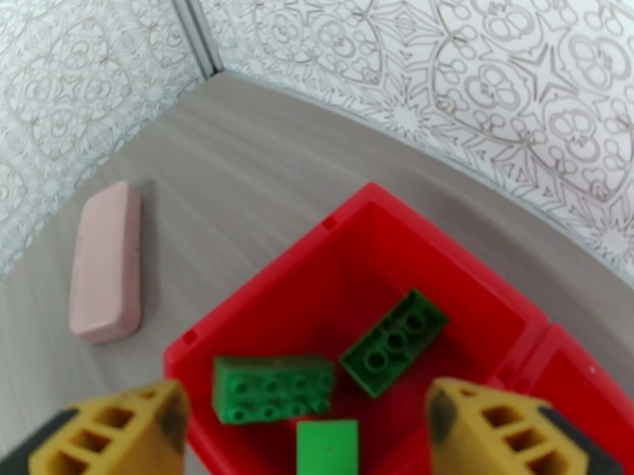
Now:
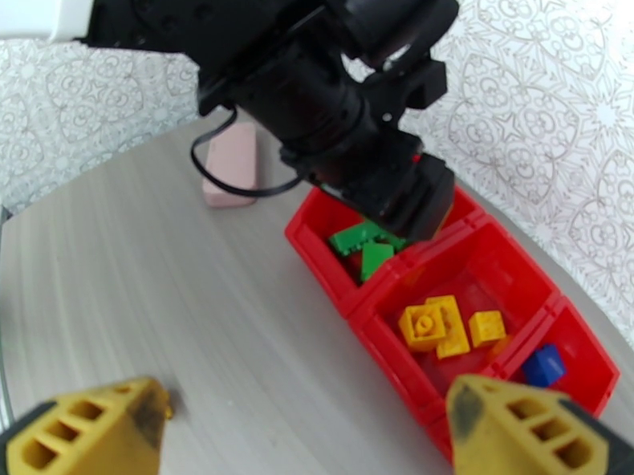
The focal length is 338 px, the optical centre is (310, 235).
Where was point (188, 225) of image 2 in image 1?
[77, 374]
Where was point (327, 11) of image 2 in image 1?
moved
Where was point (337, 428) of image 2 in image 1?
out of view
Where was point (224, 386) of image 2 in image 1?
out of view
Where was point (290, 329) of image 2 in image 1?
out of view
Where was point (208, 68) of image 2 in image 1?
moved
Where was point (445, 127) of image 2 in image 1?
[423, 91]
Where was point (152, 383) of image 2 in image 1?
on the gripper
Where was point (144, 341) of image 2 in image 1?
out of view
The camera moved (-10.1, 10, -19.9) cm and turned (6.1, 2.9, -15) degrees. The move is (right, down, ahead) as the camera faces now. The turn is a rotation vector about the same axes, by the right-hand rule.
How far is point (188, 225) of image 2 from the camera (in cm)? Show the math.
In image 1: (77, 374)
Lens distortion: too large to triangulate
Depth by eye ≈ 40.2 cm
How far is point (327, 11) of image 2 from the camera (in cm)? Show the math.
In image 1: it moved, so can't triangulate
Depth by eye ≈ 12.7 cm
